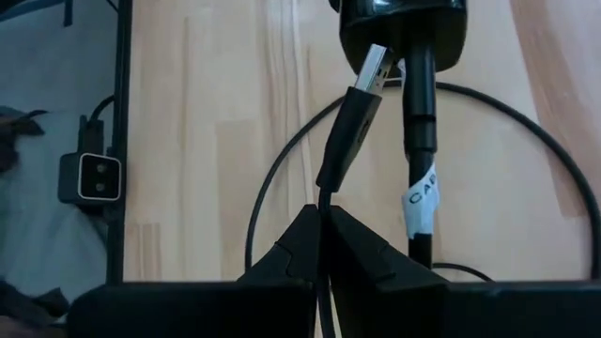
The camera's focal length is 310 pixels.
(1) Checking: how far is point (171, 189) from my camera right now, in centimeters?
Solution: 30.8 centimeters
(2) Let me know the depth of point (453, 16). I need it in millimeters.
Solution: 74 millimeters
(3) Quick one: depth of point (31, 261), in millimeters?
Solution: 594 millimeters
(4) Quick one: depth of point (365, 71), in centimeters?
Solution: 8.6 centimeters
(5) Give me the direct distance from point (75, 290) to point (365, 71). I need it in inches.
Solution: 27.4 inches
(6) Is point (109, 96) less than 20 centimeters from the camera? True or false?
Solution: false
